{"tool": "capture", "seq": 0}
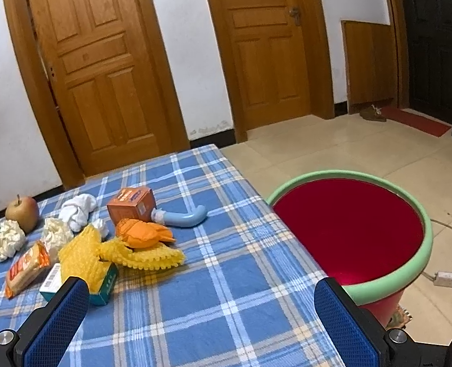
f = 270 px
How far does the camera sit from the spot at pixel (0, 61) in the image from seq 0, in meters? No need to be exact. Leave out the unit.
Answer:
1.2
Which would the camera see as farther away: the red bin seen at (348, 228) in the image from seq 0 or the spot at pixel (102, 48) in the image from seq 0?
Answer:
spot at pixel (102, 48) in the image from seq 0
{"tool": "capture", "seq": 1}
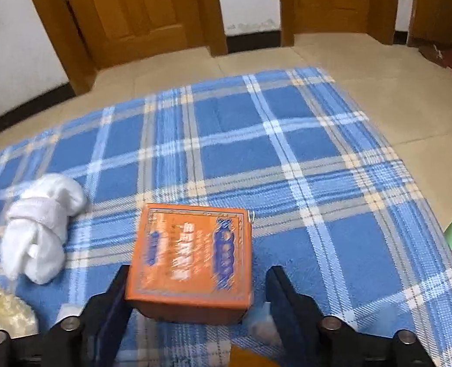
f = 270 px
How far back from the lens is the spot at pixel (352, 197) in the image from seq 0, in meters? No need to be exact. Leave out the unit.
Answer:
0.4
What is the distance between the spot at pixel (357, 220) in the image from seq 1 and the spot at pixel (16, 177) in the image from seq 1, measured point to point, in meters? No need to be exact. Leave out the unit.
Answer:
0.3
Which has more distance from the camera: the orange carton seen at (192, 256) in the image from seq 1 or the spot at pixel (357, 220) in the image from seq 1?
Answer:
spot at pixel (357, 220) in the image from seq 1
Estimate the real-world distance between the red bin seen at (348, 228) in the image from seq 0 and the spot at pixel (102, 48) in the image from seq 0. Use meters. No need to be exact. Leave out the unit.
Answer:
1.9
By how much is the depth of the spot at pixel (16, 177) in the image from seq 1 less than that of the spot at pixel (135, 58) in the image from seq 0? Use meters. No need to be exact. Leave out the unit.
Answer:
1.5
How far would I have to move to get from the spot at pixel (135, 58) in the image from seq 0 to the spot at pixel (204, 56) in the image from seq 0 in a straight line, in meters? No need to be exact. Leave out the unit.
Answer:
0.5
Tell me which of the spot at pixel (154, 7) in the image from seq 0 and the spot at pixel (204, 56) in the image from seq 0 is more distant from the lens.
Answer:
spot at pixel (204, 56) in the image from seq 0
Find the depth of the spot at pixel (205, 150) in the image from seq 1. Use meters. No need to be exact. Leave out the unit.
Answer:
0.2
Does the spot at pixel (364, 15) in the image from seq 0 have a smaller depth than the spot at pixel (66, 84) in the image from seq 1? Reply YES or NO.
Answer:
NO
